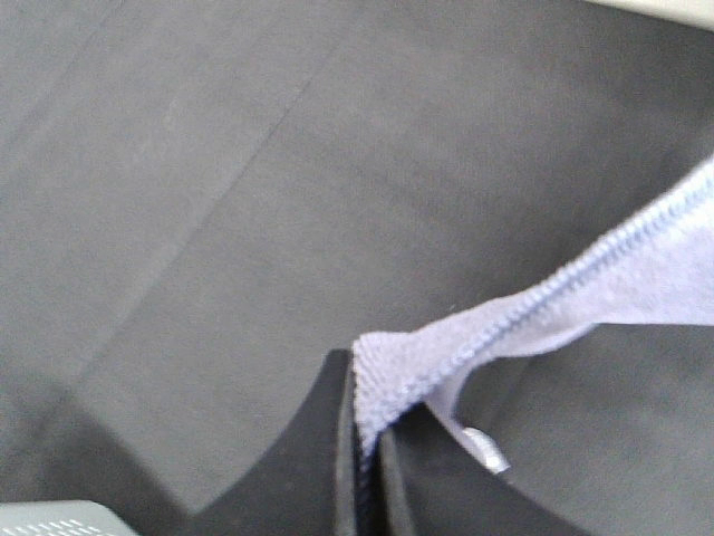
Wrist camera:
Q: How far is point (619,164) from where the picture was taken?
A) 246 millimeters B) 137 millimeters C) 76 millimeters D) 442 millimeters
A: D
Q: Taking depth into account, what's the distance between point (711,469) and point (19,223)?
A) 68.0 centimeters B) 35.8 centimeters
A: A
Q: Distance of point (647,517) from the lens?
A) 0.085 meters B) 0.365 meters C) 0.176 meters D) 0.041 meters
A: B
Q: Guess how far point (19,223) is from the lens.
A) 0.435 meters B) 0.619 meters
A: B
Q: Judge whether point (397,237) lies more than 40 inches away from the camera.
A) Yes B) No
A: B
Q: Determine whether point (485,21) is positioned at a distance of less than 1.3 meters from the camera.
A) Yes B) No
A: A
